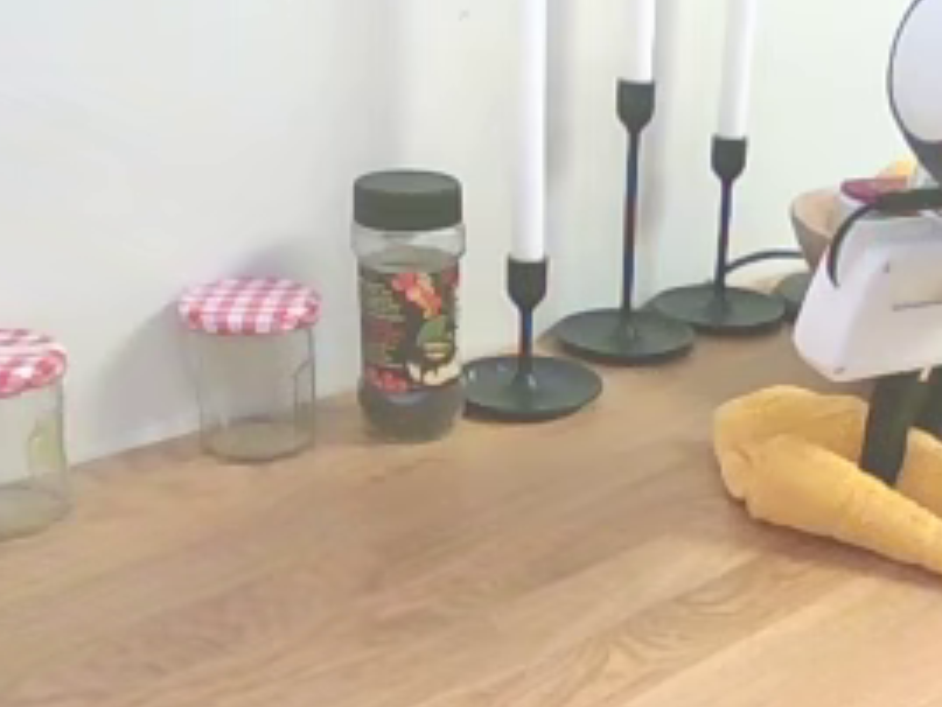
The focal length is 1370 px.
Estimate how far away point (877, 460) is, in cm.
77.8
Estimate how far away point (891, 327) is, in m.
0.687
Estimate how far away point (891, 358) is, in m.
0.700
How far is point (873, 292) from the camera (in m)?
0.663
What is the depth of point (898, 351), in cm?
70.0
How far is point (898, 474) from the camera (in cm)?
77.5
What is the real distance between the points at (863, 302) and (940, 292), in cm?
5.8
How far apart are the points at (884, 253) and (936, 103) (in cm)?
12.5
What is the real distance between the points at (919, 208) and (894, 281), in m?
0.038
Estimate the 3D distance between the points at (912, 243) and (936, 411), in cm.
13.2
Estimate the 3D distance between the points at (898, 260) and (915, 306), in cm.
3.7
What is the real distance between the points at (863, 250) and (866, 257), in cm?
0.4
